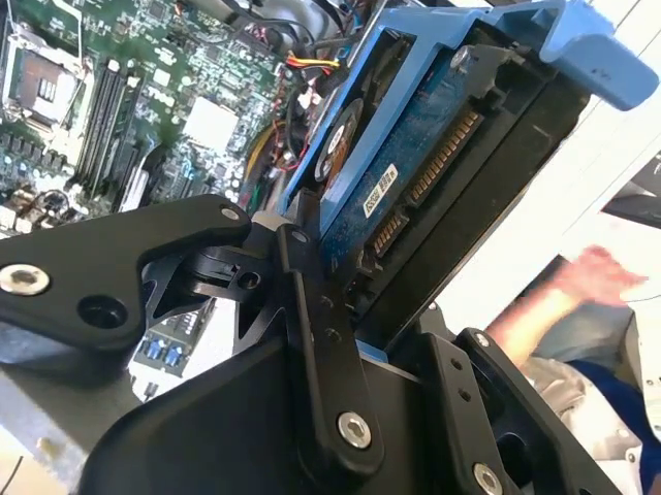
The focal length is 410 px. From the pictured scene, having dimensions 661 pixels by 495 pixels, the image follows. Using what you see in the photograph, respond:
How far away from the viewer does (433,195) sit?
0.322 ft

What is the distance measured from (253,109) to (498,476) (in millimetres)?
410

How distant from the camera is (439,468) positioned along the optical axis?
0.241 feet

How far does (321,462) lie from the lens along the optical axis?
6.1 cm

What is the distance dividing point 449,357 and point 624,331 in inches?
47.29

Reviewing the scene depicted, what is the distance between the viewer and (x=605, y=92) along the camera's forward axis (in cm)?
7.8

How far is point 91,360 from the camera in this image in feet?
0.20

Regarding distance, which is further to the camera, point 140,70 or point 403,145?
point 140,70

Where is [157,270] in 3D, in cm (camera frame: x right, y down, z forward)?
(-3.9, 0.6, 9.3)

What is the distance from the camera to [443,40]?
0.345 ft

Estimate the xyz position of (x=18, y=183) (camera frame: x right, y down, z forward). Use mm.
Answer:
(-357, -72, 465)

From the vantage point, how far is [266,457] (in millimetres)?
63

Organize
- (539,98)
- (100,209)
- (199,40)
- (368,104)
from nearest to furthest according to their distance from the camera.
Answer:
(539,98) < (368,104) < (199,40) < (100,209)

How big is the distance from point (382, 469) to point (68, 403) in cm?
5.1

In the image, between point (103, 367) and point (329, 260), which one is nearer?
point (103, 367)

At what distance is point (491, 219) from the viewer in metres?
0.09

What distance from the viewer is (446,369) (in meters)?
0.09

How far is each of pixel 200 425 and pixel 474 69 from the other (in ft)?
0.30

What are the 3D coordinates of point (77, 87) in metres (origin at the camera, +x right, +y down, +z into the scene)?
(-0.254, -0.161, 0.411)

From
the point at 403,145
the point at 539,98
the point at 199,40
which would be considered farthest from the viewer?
the point at 199,40

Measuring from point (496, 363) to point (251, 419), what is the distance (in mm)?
72

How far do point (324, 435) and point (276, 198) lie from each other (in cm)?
31.6
